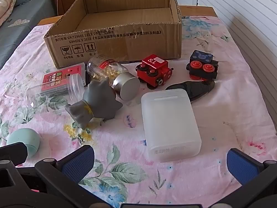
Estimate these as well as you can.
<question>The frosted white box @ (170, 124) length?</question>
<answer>~0.091 m</answer>
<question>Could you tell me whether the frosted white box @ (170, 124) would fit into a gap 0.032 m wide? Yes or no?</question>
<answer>no</answer>
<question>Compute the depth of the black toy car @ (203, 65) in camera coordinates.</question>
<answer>~0.335 m</answer>
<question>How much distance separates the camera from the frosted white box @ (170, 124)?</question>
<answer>~0.240 m</answer>
